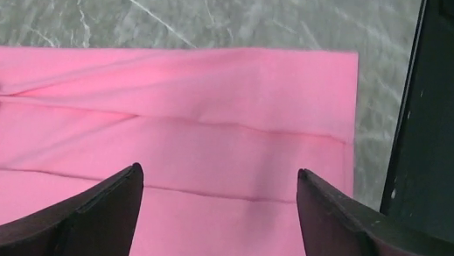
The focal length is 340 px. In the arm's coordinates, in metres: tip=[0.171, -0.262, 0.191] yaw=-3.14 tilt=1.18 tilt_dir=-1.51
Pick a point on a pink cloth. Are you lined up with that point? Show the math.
Pink cloth: at (220, 127)
Spot straight below the gripper: (250, 211)
Error right in the image ≈ -0.030 m
Error up in the image ≈ 0.082 m
Image right, in the arm's axes = (cos(yaw), sin(yaw)) = (cos(-3.14), sin(-3.14)) = (-1.000, -0.002)
Image up, in the arm's axes = (-sin(yaw), cos(yaw)) = (0.002, -1.000)
Move = error right × image right + error up × image up = -0.030 × (-1.000, -0.002) + 0.082 × (0.002, -1.000) = (0.030, -0.082) m
Target = tip + move = (0.171, -0.262) + (0.030, -0.082) = (0.201, -0.344) m
Distance to move = √(0.030² + (-0.082)²) = 0.087 m
Lined up (within 0.02 m)? 0.087 ≥ 0.02, so no
